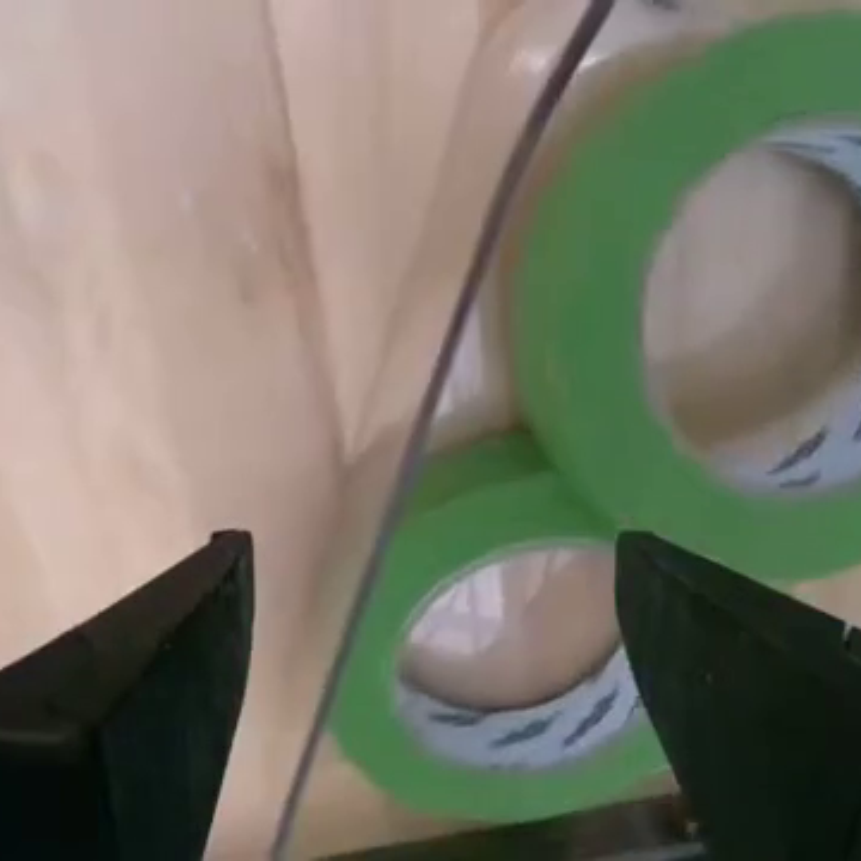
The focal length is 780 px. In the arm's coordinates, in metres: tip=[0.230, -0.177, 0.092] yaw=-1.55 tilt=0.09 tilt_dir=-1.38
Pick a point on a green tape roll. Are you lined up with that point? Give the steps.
Green tape roll: at (835, 87)
Spot straight below the gripper: (377, 384)
Offset right in the picture ≈ 0.089 m
Offset up in the picture ≈ 0.070 m
Picture right, in the arm's axes = (cos(yaw), sin(yaw)) = (cos(-1.55), sin(-1.55)) = (0.021, -1.000)
Picture up, in the arm's axes = (-sin(yaw), cos(yaw)) = (1.000, 0.021)
Move = offset right * picture right + offset up * picture up = 0.089 * (0.021, -1.000) + 0.070 * (1.000, 0.021) = (0.072, -0.088) m
Target = tip + move = (0.230, -0.177) + (0.072, -0.088) = (0.302, -0.265) m
Length of the move = sqrt(0.072^2 + (-0.088)^2) = 0.114 m
Lined up (within 0.02 m)? 0.114 >= 0.02, so no
